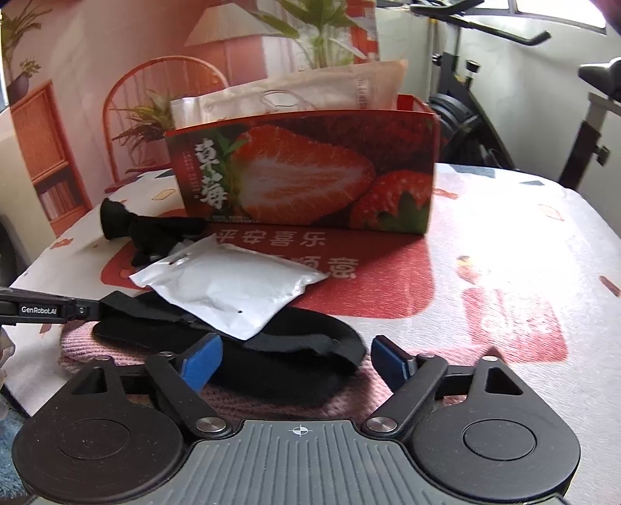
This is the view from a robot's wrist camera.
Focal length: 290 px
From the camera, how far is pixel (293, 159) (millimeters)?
284 mm
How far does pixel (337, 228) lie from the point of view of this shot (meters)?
0.321 m
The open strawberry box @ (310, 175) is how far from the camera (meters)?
0.290 m
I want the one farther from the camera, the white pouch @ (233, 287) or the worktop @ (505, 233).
The worktop
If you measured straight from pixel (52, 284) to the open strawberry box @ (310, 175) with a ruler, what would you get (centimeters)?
39.6 cm
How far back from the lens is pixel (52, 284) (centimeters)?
31.6 cm
